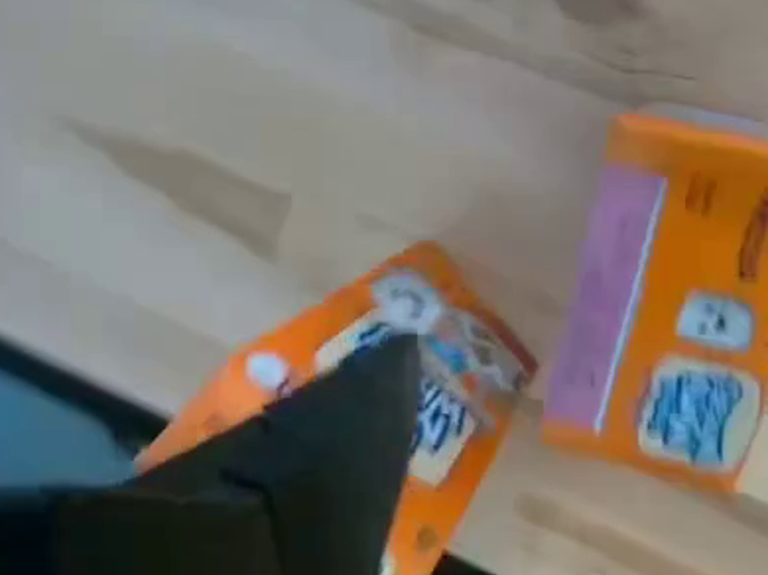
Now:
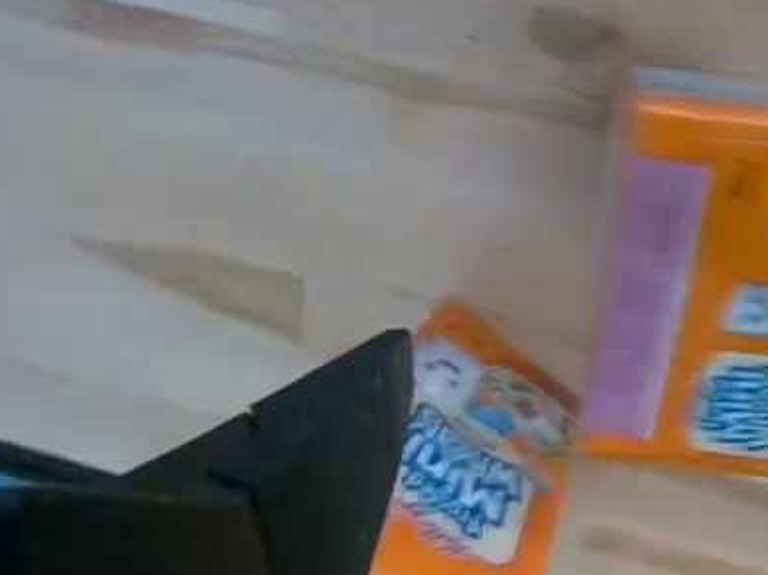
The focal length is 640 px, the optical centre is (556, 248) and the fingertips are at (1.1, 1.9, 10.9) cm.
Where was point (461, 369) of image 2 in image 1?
[426, 302]
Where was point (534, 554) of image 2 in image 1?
[462, 490]
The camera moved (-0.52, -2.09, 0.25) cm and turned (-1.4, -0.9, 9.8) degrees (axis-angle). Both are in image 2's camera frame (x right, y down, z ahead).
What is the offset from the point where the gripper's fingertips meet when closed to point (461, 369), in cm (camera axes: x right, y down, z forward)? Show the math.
In image 1: (426, 302)
Lens distortion: small
Corrected for the turn = (426, 302) rotated by (1.4, 0.9, -9.8) degrees = (446, 307)
Shift in y = 307 - 369 = -62 px
Pixels from centre = 307 - 248 = 59 px
Depth = (focal length * move down - pixels from centre * move ahead) / shift = (640 * (-2.09) - 59 * 0.25) / (-62) = (-1337.6 - 14.75) / (-62) = -1352.35 / (-62) = 21.8 cm
Right of the camera = (x - centre x) * depth / focal length = (461 - 556) * 21.8 / 640 = -3.2 cm
Down from the camera = (y - centre y) * depth / focal length = (369 - 248) * 21.8 / 640 = 4.1 cm
From the fingertips = (right, down, depth) - fingertips = (-3.2, 4.1, 21.8) - (1.1, 1.9, 10.9) = (-4.3, 2.2, 10.9) cm
Between the fingers? no
